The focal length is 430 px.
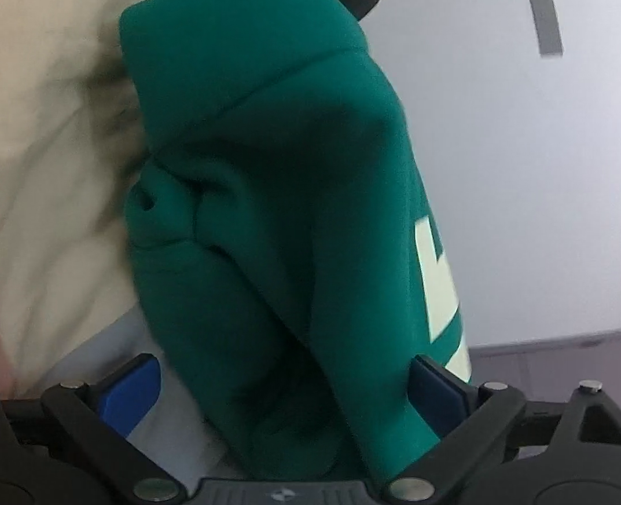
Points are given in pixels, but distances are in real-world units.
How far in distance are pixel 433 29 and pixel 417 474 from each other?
1.50 meters

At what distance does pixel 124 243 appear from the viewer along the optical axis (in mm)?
152

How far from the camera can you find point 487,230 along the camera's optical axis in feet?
5.29

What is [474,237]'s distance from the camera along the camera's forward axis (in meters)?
1.64

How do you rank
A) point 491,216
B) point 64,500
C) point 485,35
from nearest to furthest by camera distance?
point 64,500
point 485,35
point 491,216

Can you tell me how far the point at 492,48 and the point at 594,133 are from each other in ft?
1.61

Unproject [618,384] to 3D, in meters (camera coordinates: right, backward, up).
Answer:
(1.292, -1.414, -0.524)

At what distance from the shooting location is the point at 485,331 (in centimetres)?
183.9

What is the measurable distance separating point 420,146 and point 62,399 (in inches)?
61.43

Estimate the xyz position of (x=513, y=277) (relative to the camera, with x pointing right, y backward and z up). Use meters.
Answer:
(0.849, -1.682, -0.094)

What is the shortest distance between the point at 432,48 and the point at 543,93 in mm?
421

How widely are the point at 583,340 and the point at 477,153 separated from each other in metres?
1.02

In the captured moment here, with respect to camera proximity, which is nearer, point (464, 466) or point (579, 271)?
point (464, 466)

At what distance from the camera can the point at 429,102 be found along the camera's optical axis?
1423 millimetres

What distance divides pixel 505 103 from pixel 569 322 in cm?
102.4

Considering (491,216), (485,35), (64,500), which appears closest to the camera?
(64,500)

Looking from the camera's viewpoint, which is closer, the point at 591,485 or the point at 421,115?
the point at 591,485

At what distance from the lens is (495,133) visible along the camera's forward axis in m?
1.42

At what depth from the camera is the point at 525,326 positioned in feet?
5.83

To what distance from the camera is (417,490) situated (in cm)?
6.0

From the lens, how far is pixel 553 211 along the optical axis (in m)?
1.50

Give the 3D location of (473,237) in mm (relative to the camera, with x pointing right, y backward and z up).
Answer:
(643, -1645, 63)
